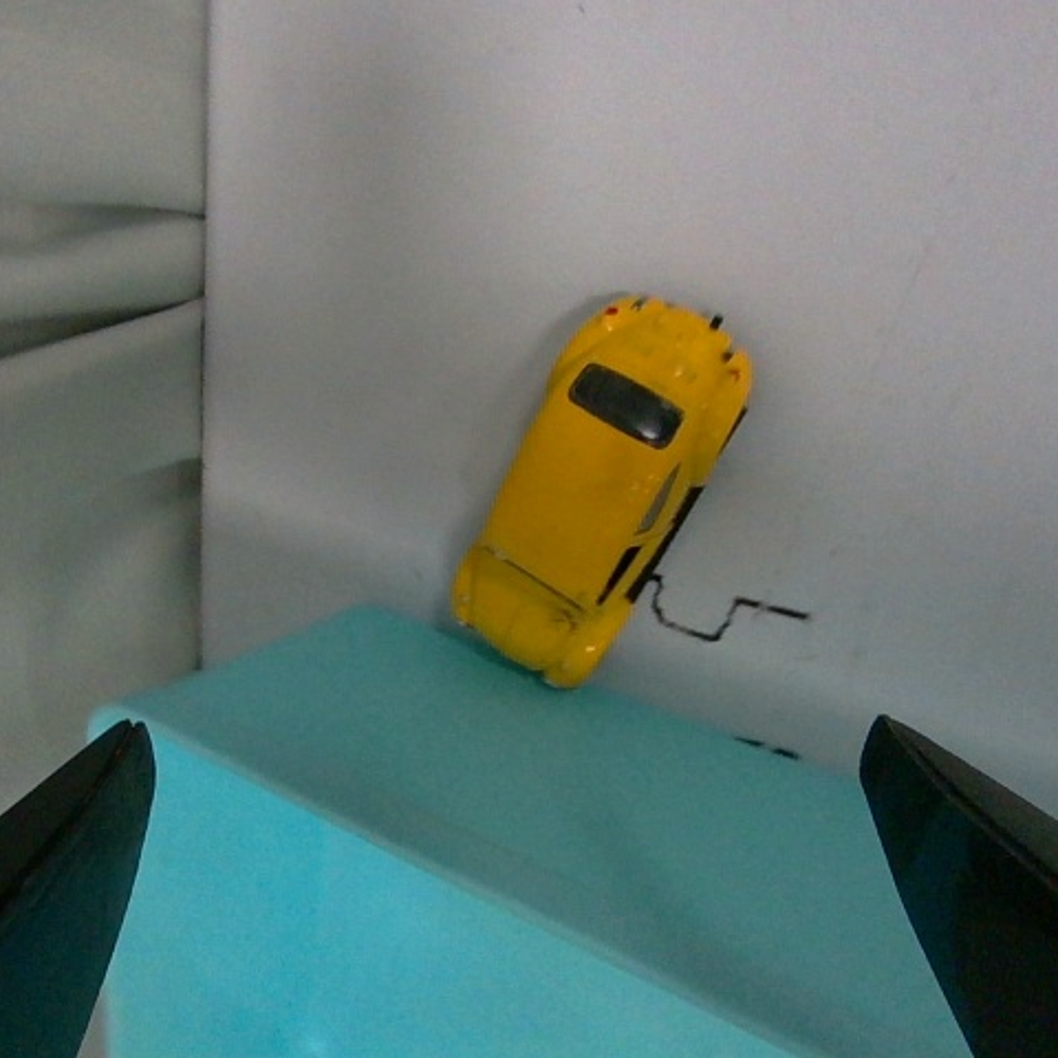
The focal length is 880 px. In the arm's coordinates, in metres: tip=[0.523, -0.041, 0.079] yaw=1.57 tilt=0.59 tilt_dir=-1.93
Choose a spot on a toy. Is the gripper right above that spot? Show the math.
Toy: at (605, 486)
Going straight down, the gripper lands at: (761, 469)
Error right in the image ≈ -0.028 m
Error up in the image ≈ 0.000 m
Image right, in the arm's axes = (cos(yaw), sin(yaw)) = (cos(1.57), sin(1.57)) = (0.001, 1.000)
Image up, in the arm's axes = (-sin(yaw), cos(yaw)) = (-1.000, 0.001)
Move = error right × image right + error up × image up = -0.028 × (0.001, 1.000) + 0.000 × (-1.000, 0.001) = (0.000, -0.028) m
Target = tip + move = (0.523, -0.041) + (0.000, -0.028) = (0.523, -0.069) m
Distance to move = √(0.000² + (-0.028)²) = 0.028 m
Lined up (within 0.02 m)? 0.028 ≥ 0.02, so no
